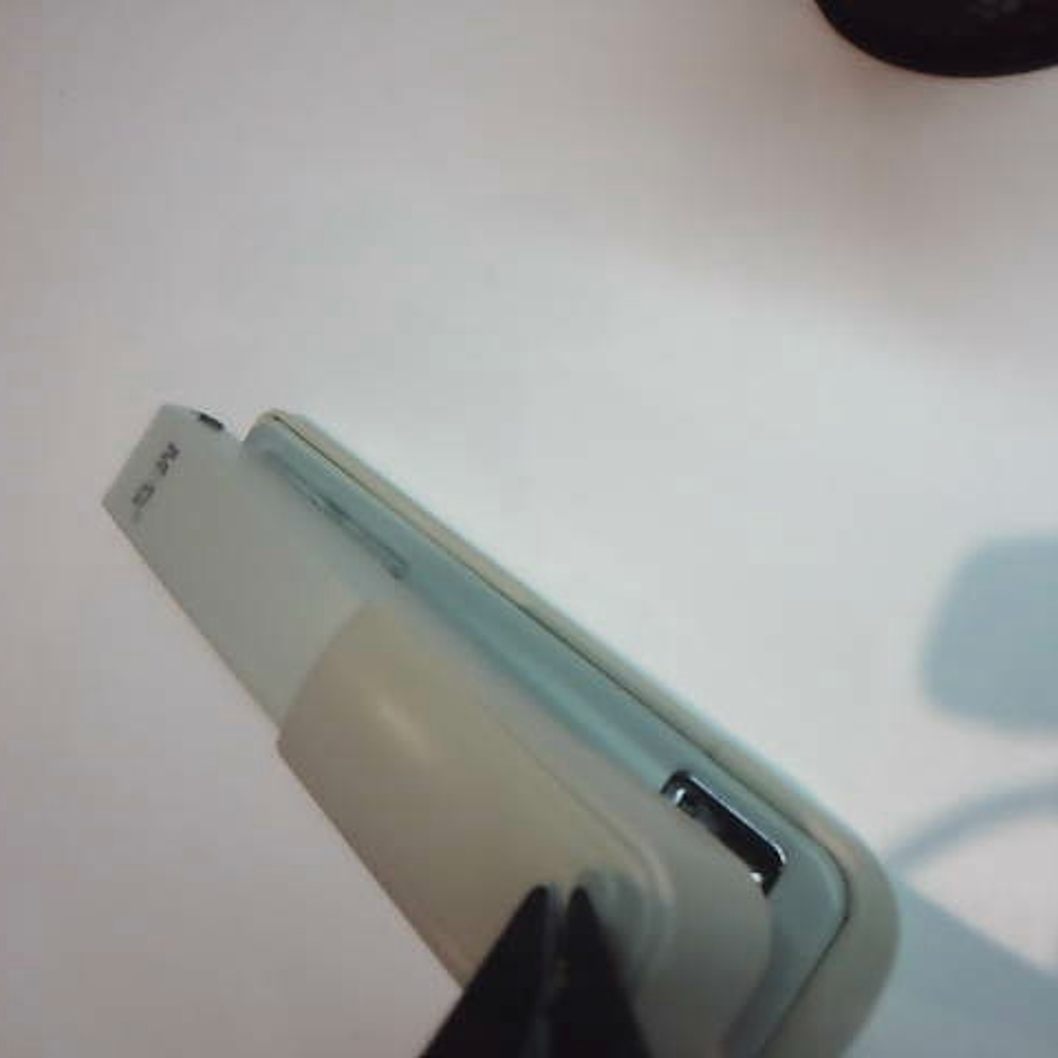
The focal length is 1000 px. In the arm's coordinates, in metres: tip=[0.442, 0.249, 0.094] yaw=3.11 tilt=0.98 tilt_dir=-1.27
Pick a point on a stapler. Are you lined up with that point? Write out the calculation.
Stapler: at (488, 754)
Spot straight below the gripper: (618, 914)
Error right in the picture ≈ -0.018 m
Error up in the picture ≈ 0.017 m
Picture right, in the arm's axes = (cos(yaw), sin(yaw)) = (cos(3.11), sin(3.11)) = (-1.000, 0.032)
Picture up, in the arm's axes = (-sin(yaw), cos(yaw)) = (-0.032, -1.000)
Move = error right × picture right + error up × picture up = -0.018 × (-1.000, 0.032) + 0.017 × (-0.032, -1.000) = (0.017, -0.018) m
Target = tip + move = (0.442, 0.249) + (0.017, -0.018) = (0.459, 0.231) m
Length of the move = √(0.017² + (-0.018)²) = 0.025 m
Lined up (within 0.02 m)? 0.025 ≥ 0.02, so no
